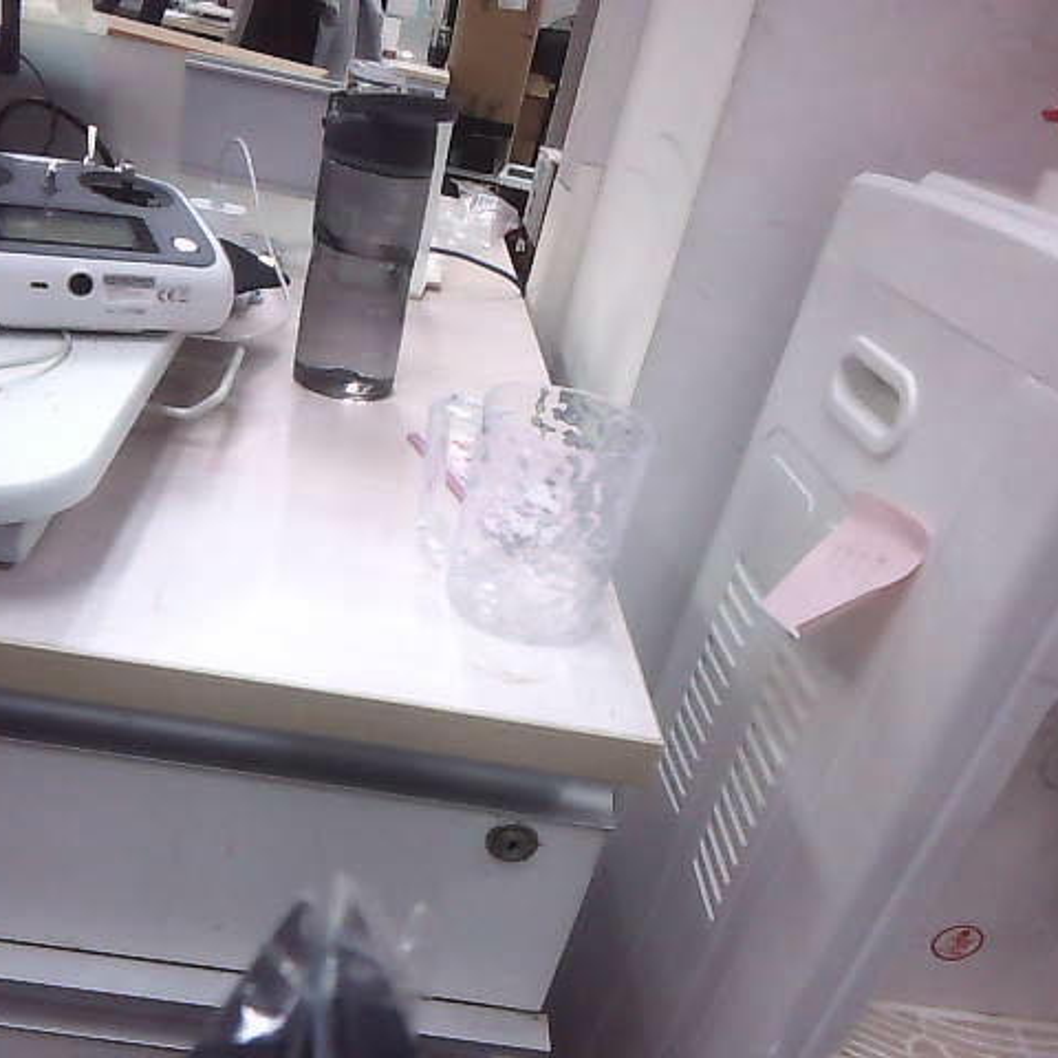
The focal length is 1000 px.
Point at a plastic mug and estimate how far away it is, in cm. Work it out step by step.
Position in the image: (536, 514)
Opposite edges: (479, 627), (556, 385)
Span in the image = sqrt((556 - 479)^2 + (627 - 385)^2) = 254 px
Actual span: about 11.6 cm
Depth = focal length * actual span / span in the image = 1000 * 11.6 / 254 = 45.7 cm
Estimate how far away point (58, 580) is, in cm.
42.9
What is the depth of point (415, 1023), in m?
0.488
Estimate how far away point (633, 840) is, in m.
0.747
